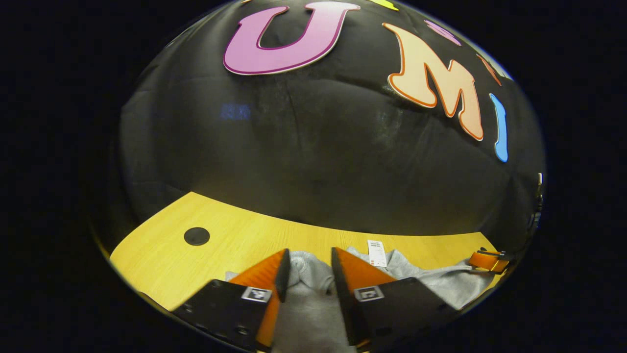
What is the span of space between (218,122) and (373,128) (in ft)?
0.96

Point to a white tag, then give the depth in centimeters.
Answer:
(376, 253), 26.0 centimeters

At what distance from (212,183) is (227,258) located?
0.20m

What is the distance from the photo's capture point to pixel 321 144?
0.26m

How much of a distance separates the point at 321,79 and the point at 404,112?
160mm

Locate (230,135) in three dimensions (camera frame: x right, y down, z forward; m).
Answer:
(-0.161, -0.097, 0.262)

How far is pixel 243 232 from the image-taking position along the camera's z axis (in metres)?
0.27

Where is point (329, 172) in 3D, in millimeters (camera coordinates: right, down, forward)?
(30, -15, 286)

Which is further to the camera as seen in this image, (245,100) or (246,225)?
(246,225)

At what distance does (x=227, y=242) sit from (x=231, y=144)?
21.0cm

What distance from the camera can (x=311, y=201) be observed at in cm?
31.4

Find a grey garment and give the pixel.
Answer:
(441, 282)

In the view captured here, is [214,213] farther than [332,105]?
Yes

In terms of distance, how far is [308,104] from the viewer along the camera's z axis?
0.23 m

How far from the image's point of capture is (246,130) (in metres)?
0.26

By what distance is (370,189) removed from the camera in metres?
0.30

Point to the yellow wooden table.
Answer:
[161,264]

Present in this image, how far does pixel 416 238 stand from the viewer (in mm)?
332

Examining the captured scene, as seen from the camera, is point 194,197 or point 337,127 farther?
point 194,197

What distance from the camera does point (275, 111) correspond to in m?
0.24
